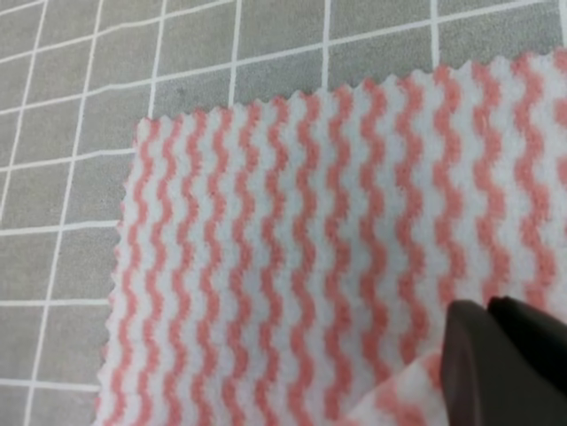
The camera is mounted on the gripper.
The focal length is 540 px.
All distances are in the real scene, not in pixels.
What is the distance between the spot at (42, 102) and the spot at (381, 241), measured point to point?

about 22.3 centimeters

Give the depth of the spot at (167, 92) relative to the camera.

about 28.0 centimeters

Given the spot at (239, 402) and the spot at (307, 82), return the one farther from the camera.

the spot at (307, 82)

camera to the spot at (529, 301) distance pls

about 18.5 centimeters

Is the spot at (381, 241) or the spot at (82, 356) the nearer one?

the spot at (381, 241)

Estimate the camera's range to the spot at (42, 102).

about 32.0 centimeters

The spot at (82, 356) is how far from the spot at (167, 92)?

about 13.7 centimeters

